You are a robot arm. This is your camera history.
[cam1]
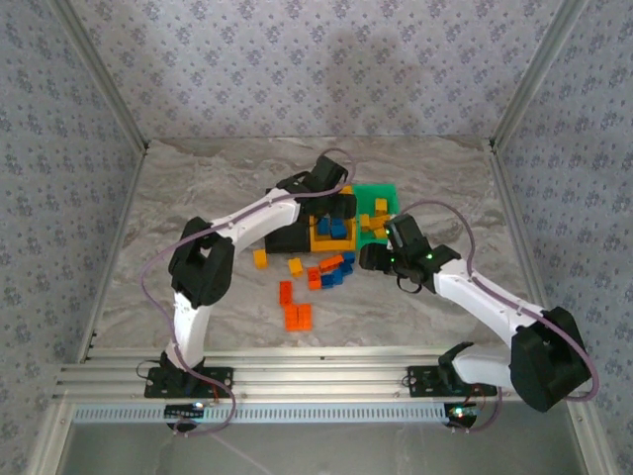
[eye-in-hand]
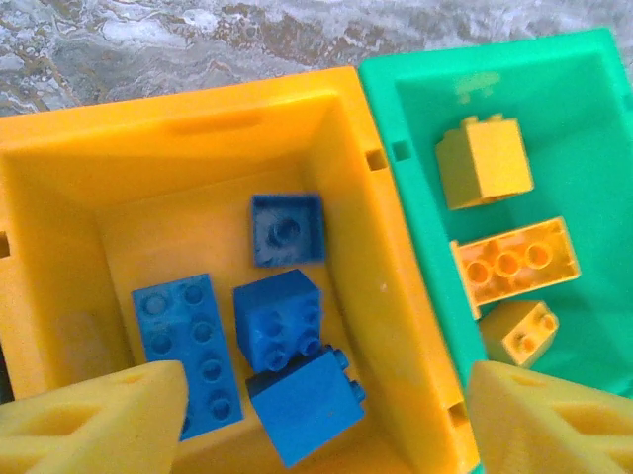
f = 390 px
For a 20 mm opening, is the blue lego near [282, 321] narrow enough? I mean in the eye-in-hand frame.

No

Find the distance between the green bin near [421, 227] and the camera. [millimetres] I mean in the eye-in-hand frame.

130

